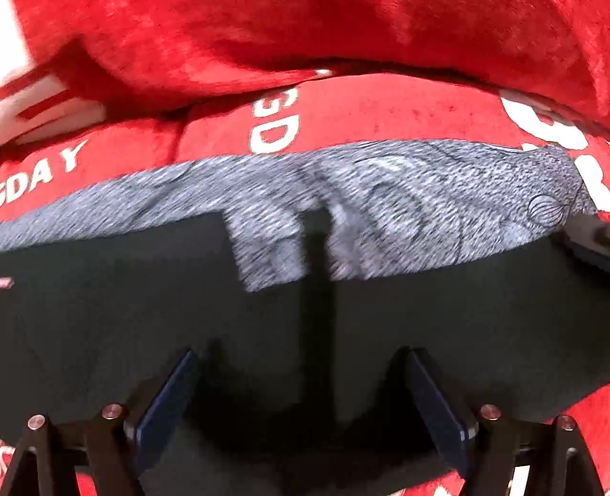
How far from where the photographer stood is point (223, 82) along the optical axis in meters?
0.175

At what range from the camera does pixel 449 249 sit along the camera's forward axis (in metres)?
0.133

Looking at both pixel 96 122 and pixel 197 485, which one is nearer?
pixel 197 485

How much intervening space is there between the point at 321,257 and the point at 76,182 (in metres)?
0.200

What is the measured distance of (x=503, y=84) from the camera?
0.602 ft

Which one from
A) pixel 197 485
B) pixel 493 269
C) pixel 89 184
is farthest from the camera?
pixel 89 184

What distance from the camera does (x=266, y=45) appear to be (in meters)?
0.164

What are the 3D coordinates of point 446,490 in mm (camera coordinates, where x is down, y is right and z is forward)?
(143, 86, 116)

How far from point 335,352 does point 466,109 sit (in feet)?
0.646

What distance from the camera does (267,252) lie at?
13.4 centimetres

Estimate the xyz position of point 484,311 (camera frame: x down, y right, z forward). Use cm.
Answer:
(3.0, 8.9, 12.4)

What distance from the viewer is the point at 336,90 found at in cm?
18.8

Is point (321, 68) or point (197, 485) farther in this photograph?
point (321, 68)

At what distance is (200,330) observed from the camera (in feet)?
0.409

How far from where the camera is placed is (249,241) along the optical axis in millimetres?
136

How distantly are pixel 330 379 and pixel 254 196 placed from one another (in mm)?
94

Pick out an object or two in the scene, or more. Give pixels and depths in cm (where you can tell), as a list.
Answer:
- pants (106,307): 12.8 cm
- red printed blanket (393,111): 18.2 cm
- grey heathered band (393,193)

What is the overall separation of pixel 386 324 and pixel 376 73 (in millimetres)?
177
